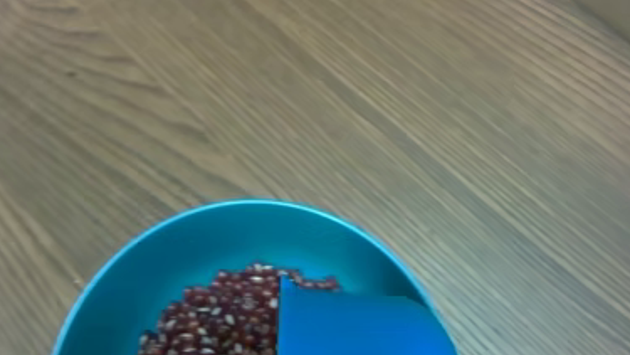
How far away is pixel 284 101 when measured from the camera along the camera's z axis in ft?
1.22

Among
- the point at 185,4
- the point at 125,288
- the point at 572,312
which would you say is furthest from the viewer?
the point at 185,4

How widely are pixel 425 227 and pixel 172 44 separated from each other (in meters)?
0.21

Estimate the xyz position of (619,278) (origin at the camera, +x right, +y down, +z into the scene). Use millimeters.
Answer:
(183, 61, 329)

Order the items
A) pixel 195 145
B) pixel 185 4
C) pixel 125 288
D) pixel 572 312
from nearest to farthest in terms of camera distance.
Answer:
1. pixel 125 288
2. pixel 572 312
3. pixel 195 145
4. pixel 185 4

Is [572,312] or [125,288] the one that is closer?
[125,288]

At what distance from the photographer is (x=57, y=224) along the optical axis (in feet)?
1.11

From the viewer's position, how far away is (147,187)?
13.72 inches

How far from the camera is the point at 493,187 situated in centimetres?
35.0

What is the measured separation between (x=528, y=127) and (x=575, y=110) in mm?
35

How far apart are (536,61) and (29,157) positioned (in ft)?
1.14

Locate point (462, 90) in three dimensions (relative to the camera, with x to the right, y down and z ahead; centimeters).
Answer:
(9.9, -5.8, 37.5)

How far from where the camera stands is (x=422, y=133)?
36.3cm

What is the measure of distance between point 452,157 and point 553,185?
65 mm

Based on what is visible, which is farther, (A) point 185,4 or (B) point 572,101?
(A) point 185,4

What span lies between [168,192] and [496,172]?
21.0cm

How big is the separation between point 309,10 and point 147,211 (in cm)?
18.2

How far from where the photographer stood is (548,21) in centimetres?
39.5

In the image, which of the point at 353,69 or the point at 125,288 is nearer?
the point at 125,288

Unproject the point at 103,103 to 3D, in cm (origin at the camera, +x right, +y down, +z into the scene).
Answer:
(-14.4, -5.0, 37.0)

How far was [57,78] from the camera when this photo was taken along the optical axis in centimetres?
37.7

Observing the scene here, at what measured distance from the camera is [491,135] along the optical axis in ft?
1.19

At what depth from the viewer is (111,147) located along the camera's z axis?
35.9 centimetres
